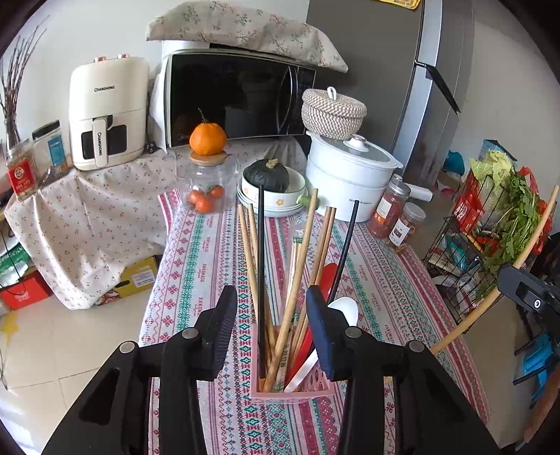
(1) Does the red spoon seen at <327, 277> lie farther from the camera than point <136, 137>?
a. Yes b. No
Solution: b
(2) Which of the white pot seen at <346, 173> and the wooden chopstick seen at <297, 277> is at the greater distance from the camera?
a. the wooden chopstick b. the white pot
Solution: b
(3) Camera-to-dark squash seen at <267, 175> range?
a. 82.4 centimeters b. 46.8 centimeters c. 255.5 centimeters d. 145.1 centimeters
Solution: b
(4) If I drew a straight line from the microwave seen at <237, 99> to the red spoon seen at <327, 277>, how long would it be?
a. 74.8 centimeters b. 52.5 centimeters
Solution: b
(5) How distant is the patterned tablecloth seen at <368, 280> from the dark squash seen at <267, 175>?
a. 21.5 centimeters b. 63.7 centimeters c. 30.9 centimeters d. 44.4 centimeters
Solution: c
